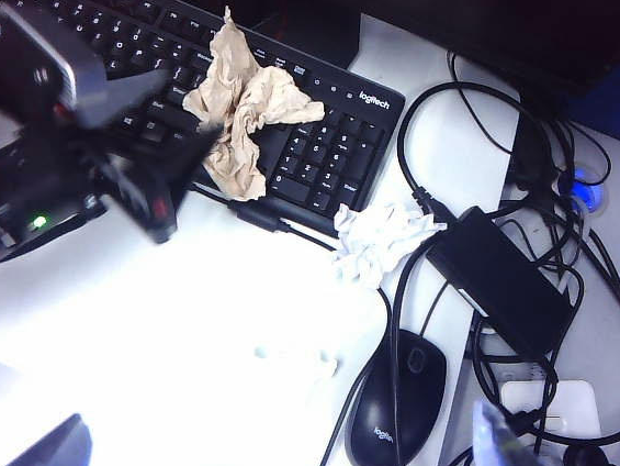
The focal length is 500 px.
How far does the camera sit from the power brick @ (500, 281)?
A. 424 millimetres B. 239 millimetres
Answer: A. 424 millimetres
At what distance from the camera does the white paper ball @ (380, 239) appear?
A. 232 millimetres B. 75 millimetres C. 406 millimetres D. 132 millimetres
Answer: C. 406 millimetres
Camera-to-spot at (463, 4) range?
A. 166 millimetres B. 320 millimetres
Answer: B. 320 millimetres
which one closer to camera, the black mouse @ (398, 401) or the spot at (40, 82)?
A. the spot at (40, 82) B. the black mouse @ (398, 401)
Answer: A. the spot at (40, 82)
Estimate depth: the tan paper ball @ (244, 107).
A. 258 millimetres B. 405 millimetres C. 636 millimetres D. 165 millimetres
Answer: B. 405 millimetres
